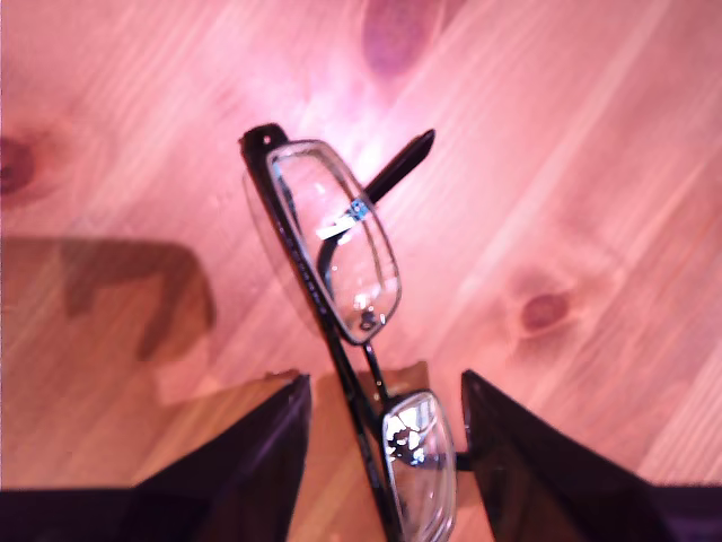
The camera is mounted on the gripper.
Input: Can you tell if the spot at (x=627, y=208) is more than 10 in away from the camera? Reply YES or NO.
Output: NO.
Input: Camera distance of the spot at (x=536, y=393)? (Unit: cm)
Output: I'd say 16.4 cm.
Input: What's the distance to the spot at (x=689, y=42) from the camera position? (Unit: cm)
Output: Its depth is about 16.2 cm.
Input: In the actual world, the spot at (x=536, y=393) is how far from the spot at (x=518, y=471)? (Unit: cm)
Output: Around 7.5 cm.
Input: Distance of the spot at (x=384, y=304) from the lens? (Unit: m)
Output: It's about 0.144 m away.
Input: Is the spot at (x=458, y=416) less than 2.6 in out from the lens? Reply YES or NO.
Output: NO.
